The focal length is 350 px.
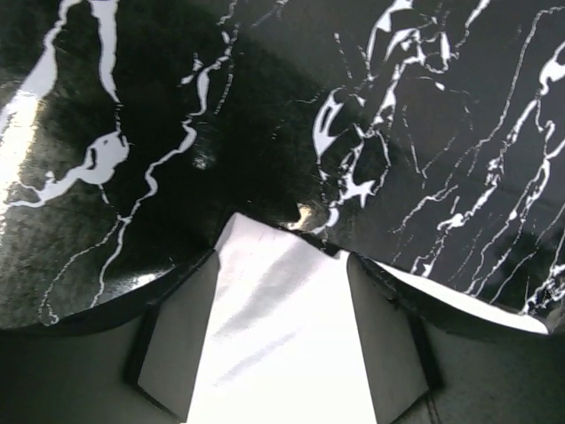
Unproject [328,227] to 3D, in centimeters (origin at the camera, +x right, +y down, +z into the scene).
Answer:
(2.3, 0.8, 17.3)

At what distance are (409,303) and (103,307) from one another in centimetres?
7.6

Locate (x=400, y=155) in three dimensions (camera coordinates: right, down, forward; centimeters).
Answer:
(5.9, -2.9, 17.4)

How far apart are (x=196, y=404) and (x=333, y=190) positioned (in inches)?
5.18

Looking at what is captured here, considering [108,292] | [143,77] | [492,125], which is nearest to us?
[143,77]

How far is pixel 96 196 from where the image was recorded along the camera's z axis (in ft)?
0.41

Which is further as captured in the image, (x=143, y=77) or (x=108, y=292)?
(x=108, y=292)

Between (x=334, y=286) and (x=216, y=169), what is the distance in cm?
9.4

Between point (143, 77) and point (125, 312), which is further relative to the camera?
point (143, 77)

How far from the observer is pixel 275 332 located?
0.18 metres

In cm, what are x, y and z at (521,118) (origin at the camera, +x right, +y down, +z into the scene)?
(14.0, -5.5, 20.1)

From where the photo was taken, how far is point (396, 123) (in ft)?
0.54

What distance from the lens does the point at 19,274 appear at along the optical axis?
0.12m

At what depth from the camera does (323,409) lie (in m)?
0.23

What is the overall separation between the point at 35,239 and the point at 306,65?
0.390 ft

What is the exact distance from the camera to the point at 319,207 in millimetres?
166

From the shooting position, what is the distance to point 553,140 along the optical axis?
0.728 ft

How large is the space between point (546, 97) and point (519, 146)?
0.03 meters

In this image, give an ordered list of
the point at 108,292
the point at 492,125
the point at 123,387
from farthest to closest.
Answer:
the point at 492,125, the point at 108,292, the point at 123,387

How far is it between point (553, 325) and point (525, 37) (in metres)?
0.30

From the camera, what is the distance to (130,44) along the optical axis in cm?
11.1

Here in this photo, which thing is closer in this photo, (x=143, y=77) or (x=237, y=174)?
(x=143, y=77)

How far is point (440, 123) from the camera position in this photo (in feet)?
0.58
